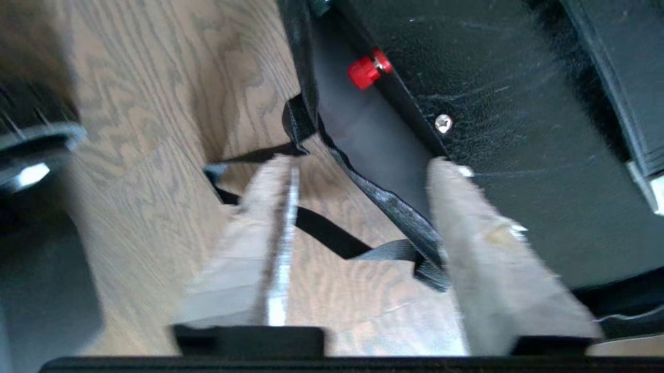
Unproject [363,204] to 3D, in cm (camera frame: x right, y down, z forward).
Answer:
(3.0, 1.5, 34.1)

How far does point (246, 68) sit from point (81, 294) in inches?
11.80

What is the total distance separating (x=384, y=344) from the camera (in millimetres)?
397

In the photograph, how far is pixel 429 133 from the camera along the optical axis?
16.6 centimetres

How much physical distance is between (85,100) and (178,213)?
157 millimetres

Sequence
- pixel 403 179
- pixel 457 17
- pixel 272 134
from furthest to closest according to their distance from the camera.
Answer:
pixel 272 134, pixel 403 179, pixel 457 17

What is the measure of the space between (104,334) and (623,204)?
2.050 feet

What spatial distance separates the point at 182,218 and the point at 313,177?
170 mm

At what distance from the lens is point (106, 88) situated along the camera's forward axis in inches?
13.87

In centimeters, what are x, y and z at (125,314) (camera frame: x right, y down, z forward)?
(-29.5, 17.7, 47.2)

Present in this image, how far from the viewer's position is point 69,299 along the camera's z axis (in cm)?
34.3

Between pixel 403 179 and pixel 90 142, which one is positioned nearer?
pixel 403 179

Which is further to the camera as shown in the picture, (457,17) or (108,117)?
(108,117)

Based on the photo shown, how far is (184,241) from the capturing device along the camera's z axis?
40.2 centimetres

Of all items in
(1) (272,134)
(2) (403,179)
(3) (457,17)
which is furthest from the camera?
(1) (272,134)

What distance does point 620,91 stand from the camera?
13.5cm

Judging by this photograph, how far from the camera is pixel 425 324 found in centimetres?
37.7

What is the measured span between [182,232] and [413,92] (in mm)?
337

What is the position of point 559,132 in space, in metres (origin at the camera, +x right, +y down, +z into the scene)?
(0.104, -0.026, 0.153)

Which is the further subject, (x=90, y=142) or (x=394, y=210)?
(x=90, y=142)

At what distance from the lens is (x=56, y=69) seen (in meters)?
0.356

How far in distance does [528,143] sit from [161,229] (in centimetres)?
39.3

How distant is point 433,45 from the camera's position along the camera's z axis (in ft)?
0.487
